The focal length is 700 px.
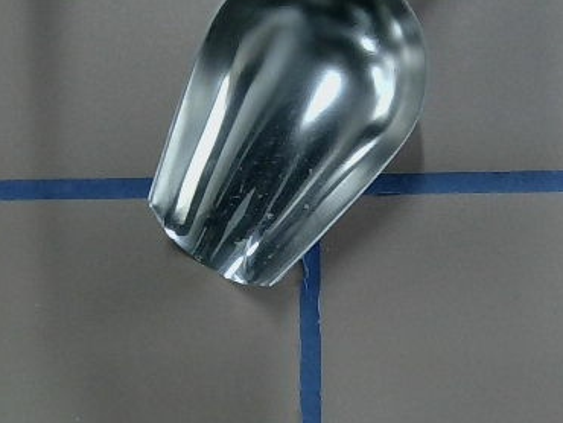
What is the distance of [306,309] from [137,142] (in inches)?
4.56

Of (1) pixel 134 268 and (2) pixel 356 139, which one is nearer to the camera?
(2) pixel 356 139

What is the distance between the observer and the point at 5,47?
357mm

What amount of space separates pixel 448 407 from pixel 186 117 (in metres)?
0.179

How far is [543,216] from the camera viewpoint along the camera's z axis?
32.5cm

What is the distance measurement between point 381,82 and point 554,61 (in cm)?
8.9

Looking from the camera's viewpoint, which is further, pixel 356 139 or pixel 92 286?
pixel 92 286

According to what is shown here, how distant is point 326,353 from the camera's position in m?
0.331

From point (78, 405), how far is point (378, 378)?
14.6 cm

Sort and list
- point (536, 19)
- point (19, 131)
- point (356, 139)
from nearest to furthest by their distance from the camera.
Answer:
1. point (356, 139)
2. point (536, 19)
3. point (19, 131)

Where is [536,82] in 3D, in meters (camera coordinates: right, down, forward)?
(0.119, -0.060, 0.328)

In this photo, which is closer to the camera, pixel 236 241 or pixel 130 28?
pixel 236 241

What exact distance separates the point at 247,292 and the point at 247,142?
2.86 inches

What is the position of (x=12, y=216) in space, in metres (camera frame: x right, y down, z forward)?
(-0.132, 0.003, 0.351)

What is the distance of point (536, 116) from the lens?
1.075 feet

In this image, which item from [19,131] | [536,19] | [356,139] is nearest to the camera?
[356,139]

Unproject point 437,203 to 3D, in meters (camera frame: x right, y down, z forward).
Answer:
(0.074, -0.004, 0.330)

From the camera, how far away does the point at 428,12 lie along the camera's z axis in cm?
33.6

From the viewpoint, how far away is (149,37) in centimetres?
35.0

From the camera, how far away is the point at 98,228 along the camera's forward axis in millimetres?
347

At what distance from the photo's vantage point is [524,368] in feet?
1.054

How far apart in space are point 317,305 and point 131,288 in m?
0.091

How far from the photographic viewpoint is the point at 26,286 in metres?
0.348
